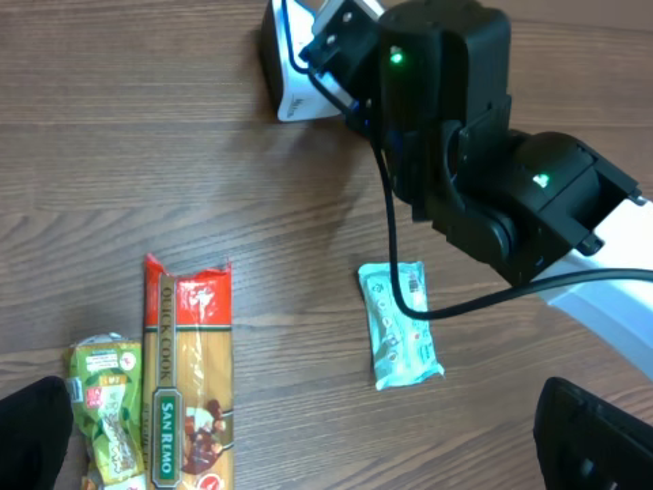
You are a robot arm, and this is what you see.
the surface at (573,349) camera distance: 0.585m
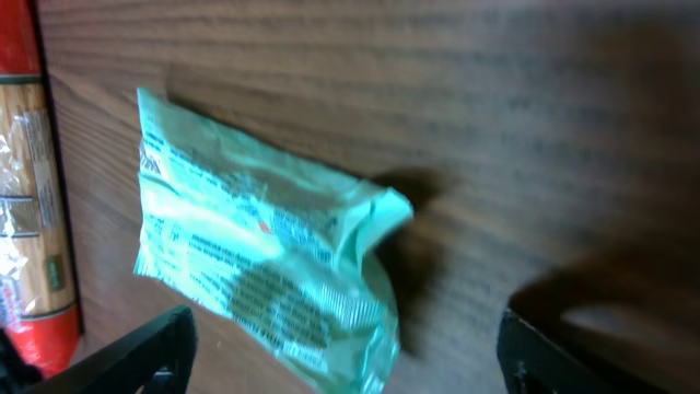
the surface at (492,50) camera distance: 0.084m
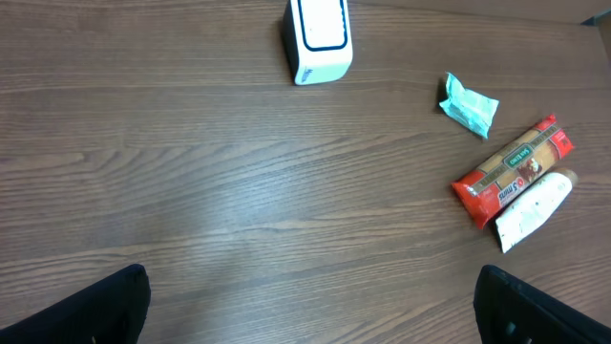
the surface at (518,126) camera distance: 0.635m
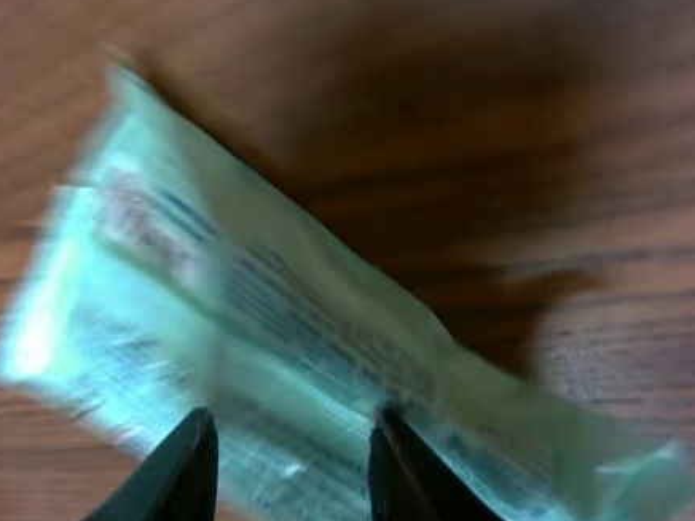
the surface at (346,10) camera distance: 0.100m
